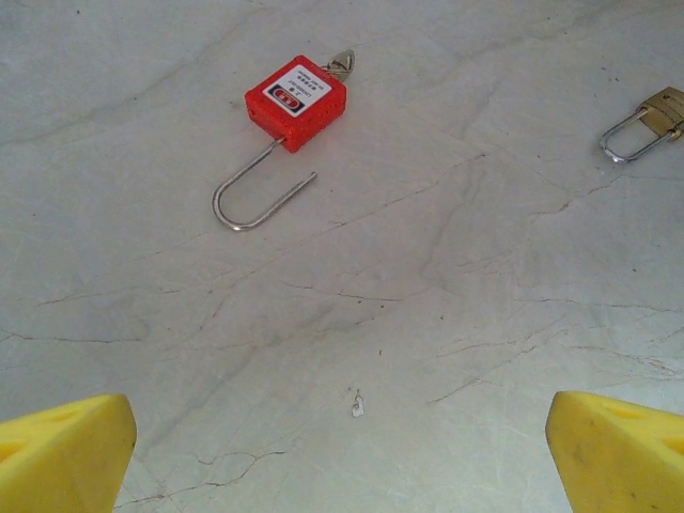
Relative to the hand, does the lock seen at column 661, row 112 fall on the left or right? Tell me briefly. Looks like right.
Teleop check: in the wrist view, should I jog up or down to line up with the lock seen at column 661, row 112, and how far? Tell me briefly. Looks like 4.1 centimeters up.
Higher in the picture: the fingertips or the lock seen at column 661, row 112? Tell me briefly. In the picture, the lock seen at column 661, row 112 appears higher than the fingertips.
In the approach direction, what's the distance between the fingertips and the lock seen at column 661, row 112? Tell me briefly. Close to 19.8 centimeters.
